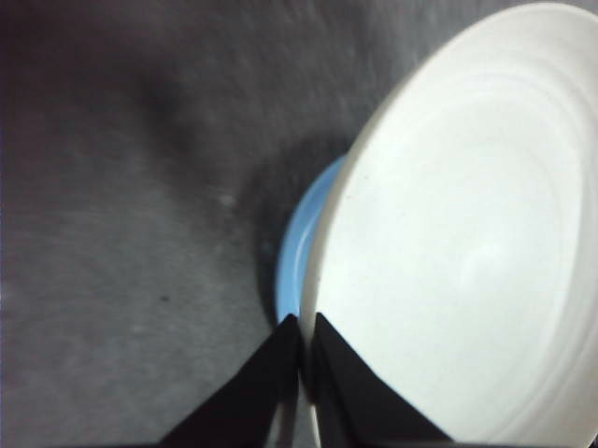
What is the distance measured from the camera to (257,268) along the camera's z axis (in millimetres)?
282

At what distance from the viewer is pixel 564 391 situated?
0.744 ft

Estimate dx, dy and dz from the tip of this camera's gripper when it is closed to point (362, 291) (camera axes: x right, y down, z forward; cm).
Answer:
(2.0, -0.4, 3.6)

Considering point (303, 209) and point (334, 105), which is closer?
point (303, 209)

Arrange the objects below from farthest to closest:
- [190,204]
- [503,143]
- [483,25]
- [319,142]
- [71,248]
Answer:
[319,142] > [190,204] > [71,248] > [503,143] > [483,25]

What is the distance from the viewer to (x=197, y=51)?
256 mm

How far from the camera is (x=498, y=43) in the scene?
0.483 feet

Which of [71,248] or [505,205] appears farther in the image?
[71,248]

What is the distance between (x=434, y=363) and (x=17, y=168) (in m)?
0.216

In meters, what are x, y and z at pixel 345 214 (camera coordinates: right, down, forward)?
(0.013, -0.004, 0.145)

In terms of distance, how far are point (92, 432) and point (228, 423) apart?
20.0 cm

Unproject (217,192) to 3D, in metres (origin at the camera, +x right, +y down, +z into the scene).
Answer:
(-0.055, -0.020, 0.264)

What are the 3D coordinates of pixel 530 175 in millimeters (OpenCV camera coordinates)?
(105, -23, 200)

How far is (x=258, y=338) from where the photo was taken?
283 millimetres

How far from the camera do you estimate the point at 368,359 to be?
0.541ft

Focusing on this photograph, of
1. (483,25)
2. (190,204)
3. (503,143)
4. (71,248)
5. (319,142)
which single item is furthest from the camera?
(319,142)

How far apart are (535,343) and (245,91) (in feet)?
0.741

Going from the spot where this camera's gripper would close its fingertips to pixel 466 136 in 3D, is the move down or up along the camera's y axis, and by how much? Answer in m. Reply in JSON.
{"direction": "up", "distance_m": 0.065}

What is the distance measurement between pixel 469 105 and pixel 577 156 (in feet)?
0.278

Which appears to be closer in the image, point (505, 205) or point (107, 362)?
point (505, 205)

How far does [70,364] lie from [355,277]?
0.533 ft

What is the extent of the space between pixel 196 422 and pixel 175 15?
0.241 m

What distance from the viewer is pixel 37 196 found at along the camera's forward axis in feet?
0.688

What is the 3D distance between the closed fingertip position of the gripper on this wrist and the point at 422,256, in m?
0.073

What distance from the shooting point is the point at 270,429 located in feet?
0.258

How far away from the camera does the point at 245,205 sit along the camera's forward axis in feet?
0.902

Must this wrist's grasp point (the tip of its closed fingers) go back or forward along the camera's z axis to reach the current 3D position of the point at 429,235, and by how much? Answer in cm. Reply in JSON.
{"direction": "forward", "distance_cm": 5.2}
